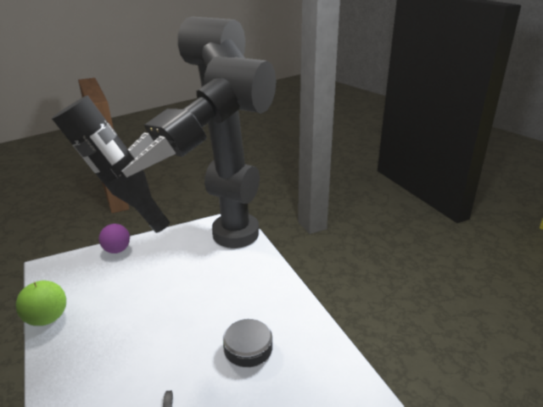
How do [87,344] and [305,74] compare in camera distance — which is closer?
[87,344]

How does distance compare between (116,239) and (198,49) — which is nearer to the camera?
(198,49)

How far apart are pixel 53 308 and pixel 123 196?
0.287m

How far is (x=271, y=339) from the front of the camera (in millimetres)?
774

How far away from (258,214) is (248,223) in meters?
1.444

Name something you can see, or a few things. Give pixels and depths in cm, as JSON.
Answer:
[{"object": "can", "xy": [248, 342], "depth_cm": 76.5}]

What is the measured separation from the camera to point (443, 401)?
1.500 meters

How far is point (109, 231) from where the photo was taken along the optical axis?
100.8 cm

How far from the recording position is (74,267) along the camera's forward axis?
100.3 centimetres

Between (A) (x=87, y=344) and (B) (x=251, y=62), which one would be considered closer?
(B) (x=251, y=62)

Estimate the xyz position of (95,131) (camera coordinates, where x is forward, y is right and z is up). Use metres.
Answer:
(0.652, -0.250, 0.103)

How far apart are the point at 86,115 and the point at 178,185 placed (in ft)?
7.238

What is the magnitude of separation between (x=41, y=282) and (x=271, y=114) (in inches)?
127.90

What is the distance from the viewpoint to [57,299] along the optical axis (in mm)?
832

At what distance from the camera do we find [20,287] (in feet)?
6.630

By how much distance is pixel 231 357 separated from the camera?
75.9cm

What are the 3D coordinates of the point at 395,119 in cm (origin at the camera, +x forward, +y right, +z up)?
(267.0, 72.1, 49.0)

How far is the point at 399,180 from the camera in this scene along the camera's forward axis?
276.9 centimetres
